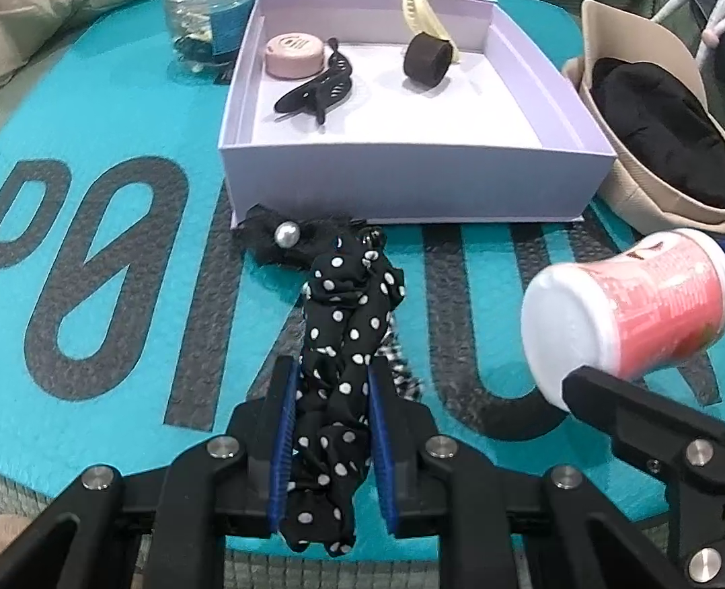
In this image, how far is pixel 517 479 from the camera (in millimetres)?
72

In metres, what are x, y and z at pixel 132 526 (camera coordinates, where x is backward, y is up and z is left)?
(-0.060, -0.044, 0.042)

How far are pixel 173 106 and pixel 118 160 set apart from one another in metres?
0.066

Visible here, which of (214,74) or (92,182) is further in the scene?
(214,74)

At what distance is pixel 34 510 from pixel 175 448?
0.308 ft

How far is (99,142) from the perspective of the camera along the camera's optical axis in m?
0.260

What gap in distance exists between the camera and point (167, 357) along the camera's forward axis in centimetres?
19.4

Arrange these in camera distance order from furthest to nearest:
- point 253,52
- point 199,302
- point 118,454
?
point 253,52
point 199,302
point 118,454

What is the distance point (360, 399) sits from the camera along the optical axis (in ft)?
0.413

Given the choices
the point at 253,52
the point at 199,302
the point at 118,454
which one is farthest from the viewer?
the point at 253,52

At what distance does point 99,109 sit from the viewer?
277mm

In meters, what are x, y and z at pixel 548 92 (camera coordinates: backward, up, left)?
(-0.262, 0.148, -0.142)

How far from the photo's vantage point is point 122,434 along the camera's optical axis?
172mm

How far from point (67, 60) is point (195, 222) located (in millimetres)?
317

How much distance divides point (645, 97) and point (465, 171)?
0.205 m

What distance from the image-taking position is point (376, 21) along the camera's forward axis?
1.020ft

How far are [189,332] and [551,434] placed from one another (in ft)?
0.640

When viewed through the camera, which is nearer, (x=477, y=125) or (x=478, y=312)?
(x=478, y=312)

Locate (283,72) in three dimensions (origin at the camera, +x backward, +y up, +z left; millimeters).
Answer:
(-288, 173, 61)

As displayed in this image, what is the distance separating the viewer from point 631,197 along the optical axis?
232 millimetres

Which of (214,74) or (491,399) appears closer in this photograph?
(491,399)

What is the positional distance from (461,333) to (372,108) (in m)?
0.178

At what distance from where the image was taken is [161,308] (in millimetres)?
206
